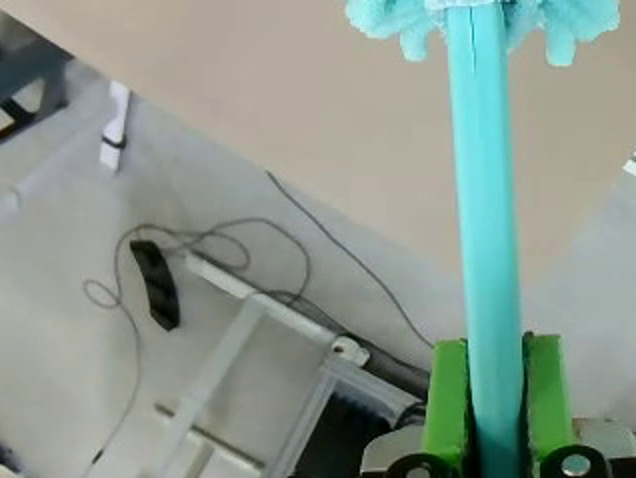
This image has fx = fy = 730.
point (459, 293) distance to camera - 1.80 meters
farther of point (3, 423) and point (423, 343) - point (3, 423)
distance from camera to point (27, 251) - 2.57 meters
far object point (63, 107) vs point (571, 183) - point (63, 107)
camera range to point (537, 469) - 0.11 meters
